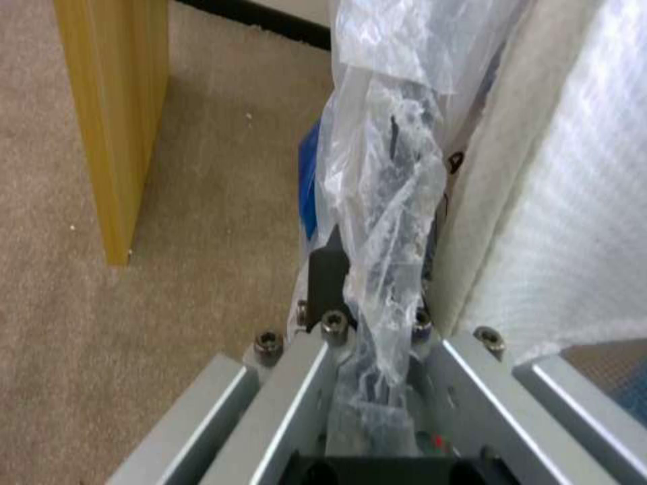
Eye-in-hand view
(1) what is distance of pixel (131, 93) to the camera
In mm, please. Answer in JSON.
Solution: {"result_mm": 488}
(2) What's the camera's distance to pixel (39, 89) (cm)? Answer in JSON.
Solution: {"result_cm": 61.8}
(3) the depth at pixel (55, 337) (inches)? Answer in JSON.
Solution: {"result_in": 17.2}
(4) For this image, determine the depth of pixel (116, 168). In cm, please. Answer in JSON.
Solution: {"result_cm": 46.0}
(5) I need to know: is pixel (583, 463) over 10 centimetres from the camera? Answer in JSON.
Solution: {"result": false}
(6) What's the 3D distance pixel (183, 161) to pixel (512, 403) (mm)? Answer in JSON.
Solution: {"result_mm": 684}
